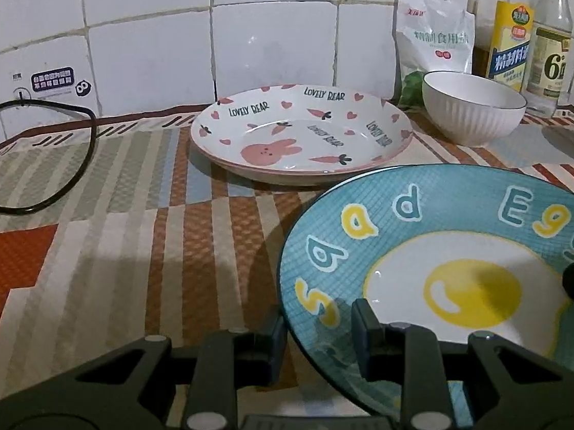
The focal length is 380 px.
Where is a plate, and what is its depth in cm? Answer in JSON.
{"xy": [287, 133], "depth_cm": 37.4}
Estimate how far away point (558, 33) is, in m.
0.419
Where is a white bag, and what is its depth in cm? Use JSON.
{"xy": [433, 29], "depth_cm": 43.6}
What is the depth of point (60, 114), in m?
0.397
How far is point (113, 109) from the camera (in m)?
0.419
